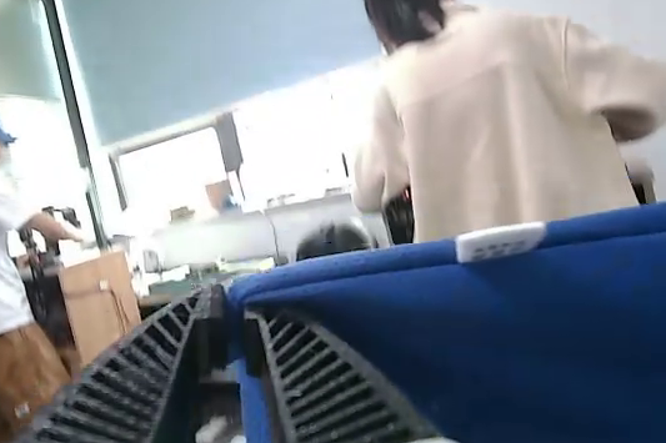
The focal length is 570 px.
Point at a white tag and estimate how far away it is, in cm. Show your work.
Pixel: (501, 240)
Edge pixels: (456, 251), (545, 233)
Size in the image = √((545 - 456)² + (251 - 233)²) = 91 px
Real size ≈ 2.0 cm
Depth = focal length × real size / size in the image = 570 × 2.0 / 91 = 12.5 cm
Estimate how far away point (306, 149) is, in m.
2.58
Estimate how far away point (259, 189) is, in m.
2.72
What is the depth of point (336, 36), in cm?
247.2
